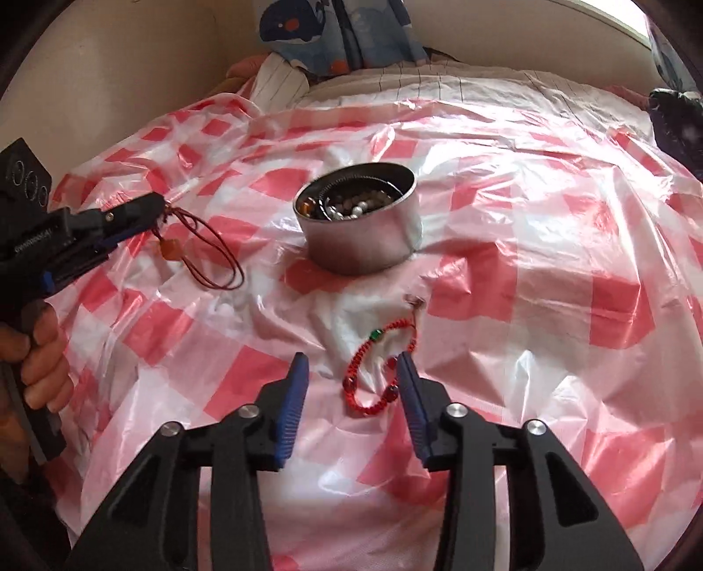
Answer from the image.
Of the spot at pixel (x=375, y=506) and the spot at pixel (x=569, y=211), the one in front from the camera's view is the spot at pixel (x=375, y=506).
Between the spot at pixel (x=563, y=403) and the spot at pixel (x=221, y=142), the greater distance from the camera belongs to the spot at pixel (x=221, y=142).
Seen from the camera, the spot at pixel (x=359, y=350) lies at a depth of 15.2 cm.
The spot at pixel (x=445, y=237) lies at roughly 19.1 cm from the camera.
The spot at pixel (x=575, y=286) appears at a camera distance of 12.7 cm.
